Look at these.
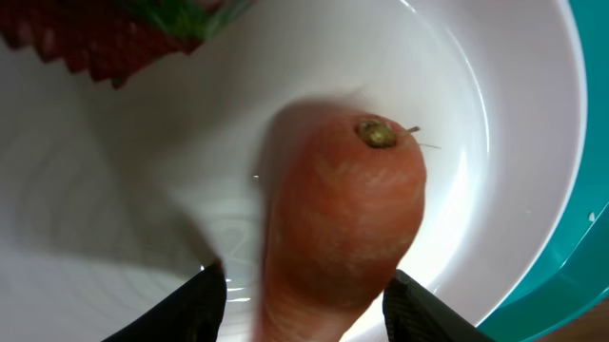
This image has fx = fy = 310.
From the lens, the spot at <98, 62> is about 61 millimeters away.
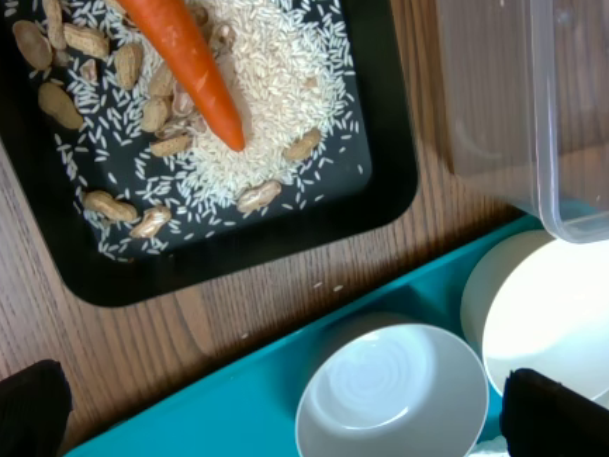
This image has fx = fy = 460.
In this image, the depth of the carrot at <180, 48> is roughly 205 millimeters.
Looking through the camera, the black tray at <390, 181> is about 261 millimeters away.
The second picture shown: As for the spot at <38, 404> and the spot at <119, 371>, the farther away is the spot at <119, 371>.
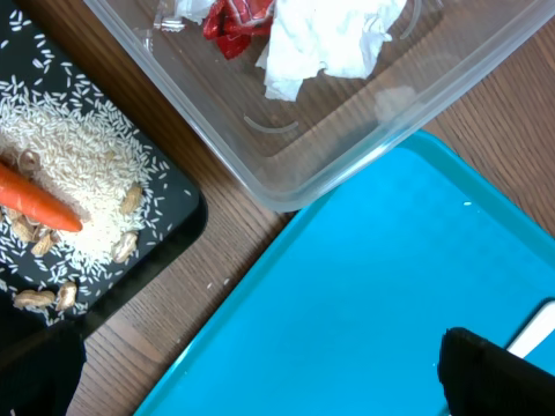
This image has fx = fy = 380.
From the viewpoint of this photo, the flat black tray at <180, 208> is 275 millimeters away.
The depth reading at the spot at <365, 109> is 271 millimeters.
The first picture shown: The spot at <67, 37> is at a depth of 57 millimeters.
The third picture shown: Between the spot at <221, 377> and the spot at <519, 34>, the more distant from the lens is the spot at <221, 377>.
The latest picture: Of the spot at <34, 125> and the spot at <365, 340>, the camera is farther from the spot at <365, 340>.
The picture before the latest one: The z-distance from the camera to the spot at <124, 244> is 253 millimeters.
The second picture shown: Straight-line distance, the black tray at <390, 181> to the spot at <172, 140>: 122 millimeters.
